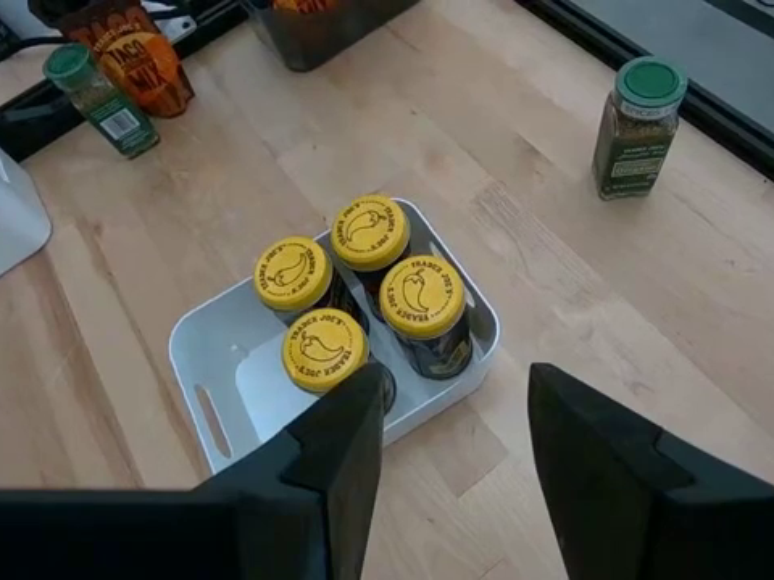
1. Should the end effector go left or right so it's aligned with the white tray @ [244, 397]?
Going by the photo, left.
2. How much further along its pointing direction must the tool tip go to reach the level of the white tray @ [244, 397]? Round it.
The white tray @ [244, 397] is 26 cm ahead.
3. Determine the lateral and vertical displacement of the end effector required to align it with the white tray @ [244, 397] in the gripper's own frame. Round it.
Move the gripper 14 cm left and 16 cm down.
